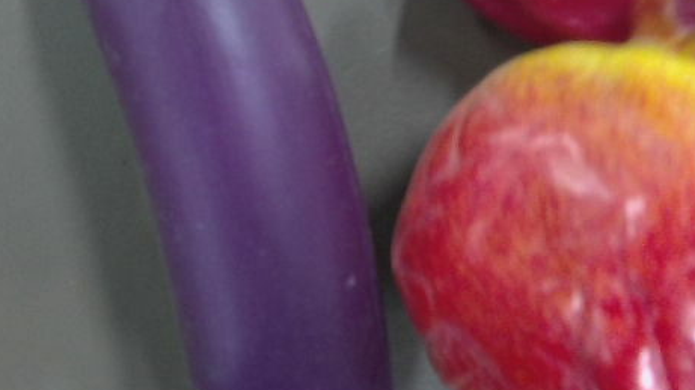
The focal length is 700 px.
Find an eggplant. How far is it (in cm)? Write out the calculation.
Position in the image: (201, 21)
Edges: (141, 158), (337, 103)
Size in pixels = √((337 − 141)² + (158 − 103)²) = 204 px
True size ≈ 3.6 cm
Depth = focal length × true size / size in pixels = 700 × 3.6 / 204 = 12.4 cm
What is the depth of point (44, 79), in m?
0.166
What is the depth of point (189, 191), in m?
0.117
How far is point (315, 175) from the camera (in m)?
0.116
